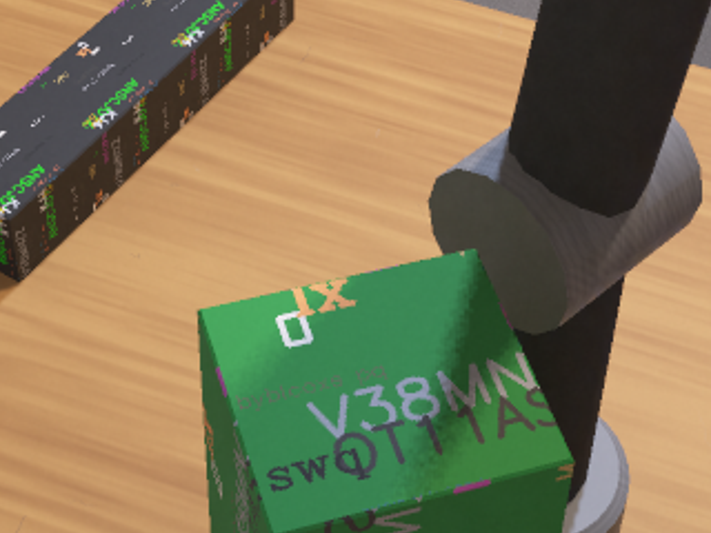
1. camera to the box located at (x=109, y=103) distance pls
739 millimeters
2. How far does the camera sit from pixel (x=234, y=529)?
480 millimeters
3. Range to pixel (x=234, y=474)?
457 millimeters
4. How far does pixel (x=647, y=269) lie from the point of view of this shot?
737 millimeters
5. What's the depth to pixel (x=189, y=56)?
760 millimeters
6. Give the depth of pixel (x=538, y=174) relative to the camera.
503 millimeters
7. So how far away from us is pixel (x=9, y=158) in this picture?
718 millimeters
